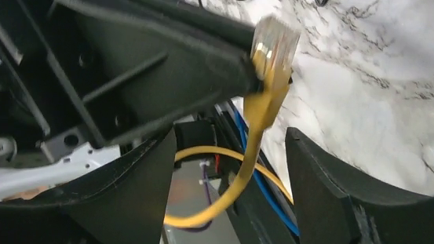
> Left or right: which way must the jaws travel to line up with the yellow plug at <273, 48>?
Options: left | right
right
